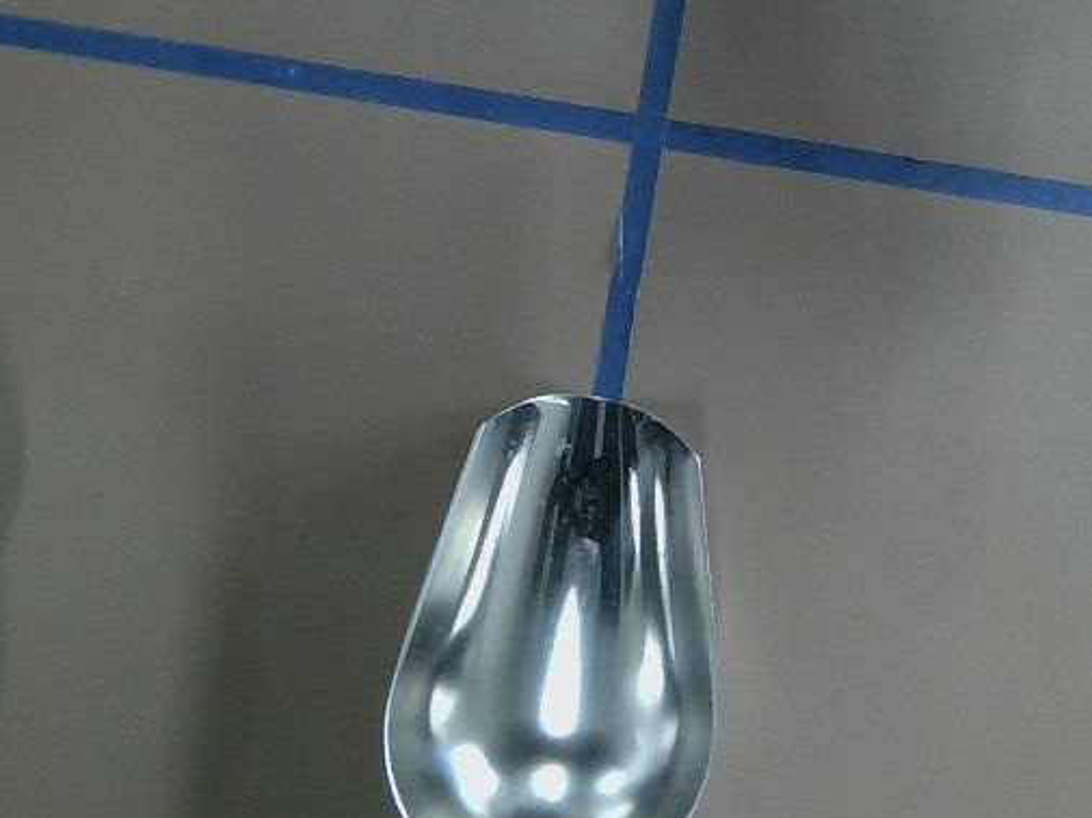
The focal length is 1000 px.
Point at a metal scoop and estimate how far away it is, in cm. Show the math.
Pixel: (550, 691)
Endpoints: (401, 655), (712, 655)
Apparent span = 712 − 401 = 311 px
Real span ≈ 9.5 cm
Distance = focal length × real span / apparent span = 1000 × 9.5 / 311 = 30.5 cm
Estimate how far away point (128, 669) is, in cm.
33.0
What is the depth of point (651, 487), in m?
0.32
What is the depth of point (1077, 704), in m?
0.33
